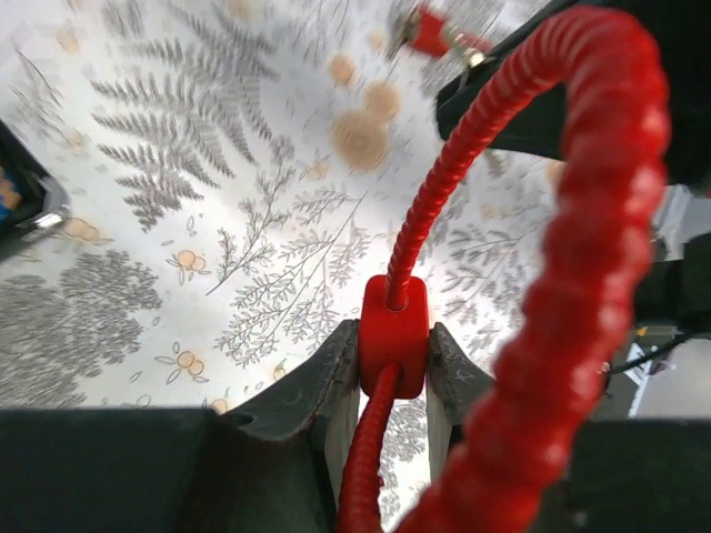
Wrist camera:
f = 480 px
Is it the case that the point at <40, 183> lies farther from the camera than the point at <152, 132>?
no
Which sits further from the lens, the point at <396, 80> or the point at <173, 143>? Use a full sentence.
Of the point at <173, 143> and the point at <396, 80>, the camera is farther from the point at <396, 80>.
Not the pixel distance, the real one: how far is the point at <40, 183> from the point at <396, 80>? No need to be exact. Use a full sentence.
In the real scene, the point at <40, 183> and the point at <396, 80> are separated by 26 cm, point to point.
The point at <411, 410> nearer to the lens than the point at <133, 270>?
no
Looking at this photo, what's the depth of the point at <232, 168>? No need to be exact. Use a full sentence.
From the lens, the point at <232, 168> is about 32 cm away.
